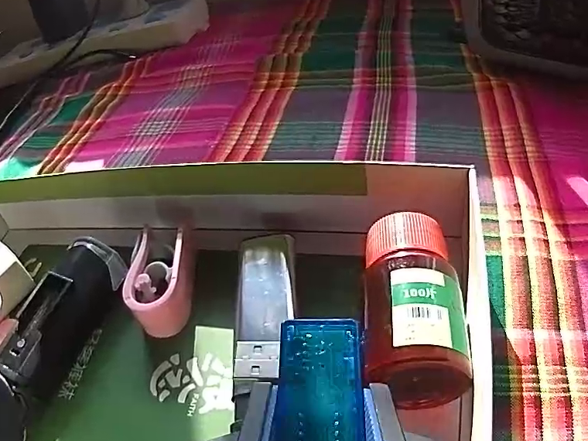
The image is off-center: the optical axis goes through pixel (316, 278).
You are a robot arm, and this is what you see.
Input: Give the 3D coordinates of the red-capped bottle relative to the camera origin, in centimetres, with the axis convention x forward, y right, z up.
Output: (12.5, 2.7, -0.6)
